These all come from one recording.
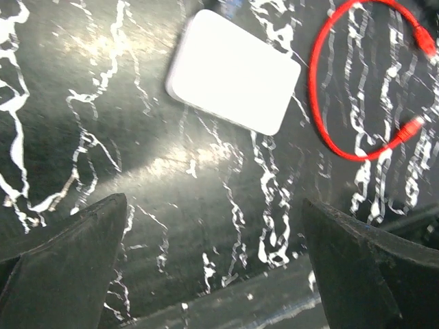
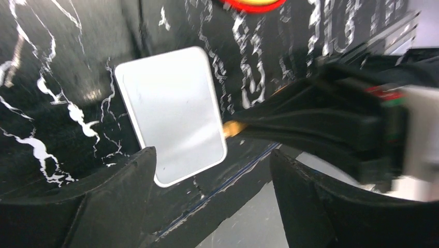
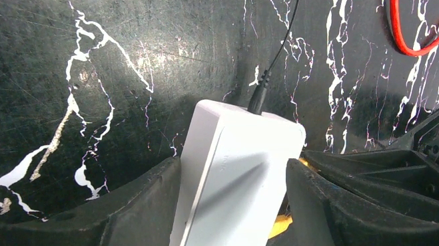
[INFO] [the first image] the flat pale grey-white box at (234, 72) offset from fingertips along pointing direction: 0.128 m
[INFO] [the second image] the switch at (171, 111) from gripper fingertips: 0.057 m
